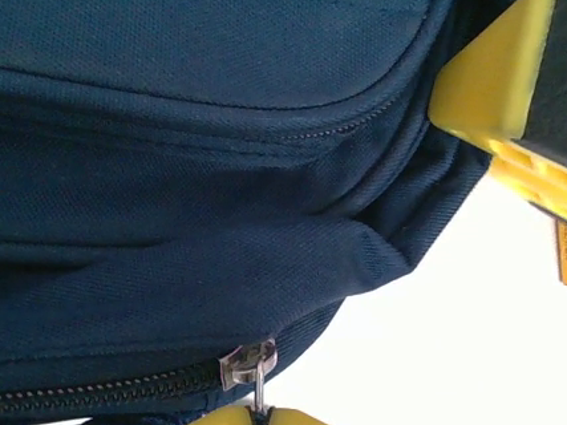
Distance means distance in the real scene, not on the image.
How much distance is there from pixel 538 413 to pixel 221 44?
0.617 feet

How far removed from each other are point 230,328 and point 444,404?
11.0 cm

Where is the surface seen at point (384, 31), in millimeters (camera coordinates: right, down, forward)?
(24, -43, 130)

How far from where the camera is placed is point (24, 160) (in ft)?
0.39

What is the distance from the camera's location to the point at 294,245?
0.438 ft

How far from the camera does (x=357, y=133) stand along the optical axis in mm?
145

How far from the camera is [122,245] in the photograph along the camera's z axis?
0.13 metres

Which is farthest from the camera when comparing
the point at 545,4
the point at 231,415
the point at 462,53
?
the point at 462,53

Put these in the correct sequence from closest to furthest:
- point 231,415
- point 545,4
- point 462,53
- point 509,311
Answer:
point 231,415
point 545,4
point 462,53
point 509,311

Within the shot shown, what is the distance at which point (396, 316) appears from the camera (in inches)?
7.46

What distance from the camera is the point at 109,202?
0.13m

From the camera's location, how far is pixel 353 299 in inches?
7.28

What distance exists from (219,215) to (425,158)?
63 millimetres

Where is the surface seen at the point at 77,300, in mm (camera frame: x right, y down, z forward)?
(-50, 21, 123)

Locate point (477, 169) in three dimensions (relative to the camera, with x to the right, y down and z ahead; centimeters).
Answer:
(5.5, -1.2, 15.2)

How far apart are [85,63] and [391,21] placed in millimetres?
72

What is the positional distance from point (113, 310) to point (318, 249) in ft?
0.17

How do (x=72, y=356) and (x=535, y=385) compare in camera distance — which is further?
(x=535, y=385)

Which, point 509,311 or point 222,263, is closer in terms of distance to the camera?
point 222,263

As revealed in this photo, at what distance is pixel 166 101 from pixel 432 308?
129 mm

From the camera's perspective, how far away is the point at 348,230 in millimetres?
140

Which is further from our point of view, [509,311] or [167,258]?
[509,311]

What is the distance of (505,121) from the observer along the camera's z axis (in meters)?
0.11
